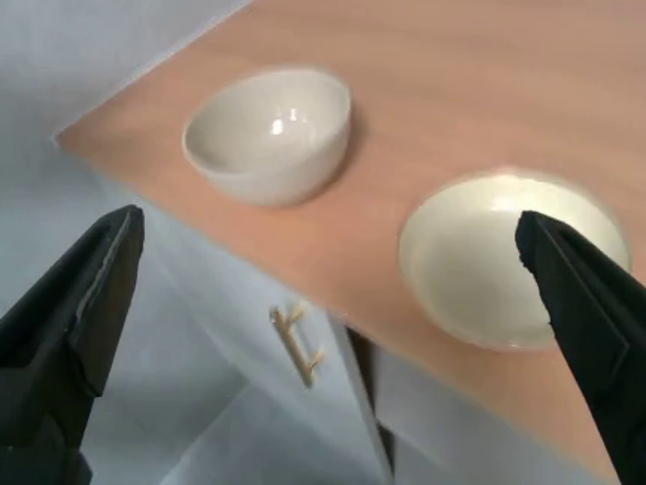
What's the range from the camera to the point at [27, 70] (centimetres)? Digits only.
55.0

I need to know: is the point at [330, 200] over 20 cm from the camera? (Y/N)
Y

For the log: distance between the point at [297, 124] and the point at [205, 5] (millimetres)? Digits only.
355

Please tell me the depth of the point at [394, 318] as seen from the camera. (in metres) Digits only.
0.304

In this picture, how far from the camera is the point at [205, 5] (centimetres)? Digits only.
68.3

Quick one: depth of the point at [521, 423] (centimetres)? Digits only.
25.5

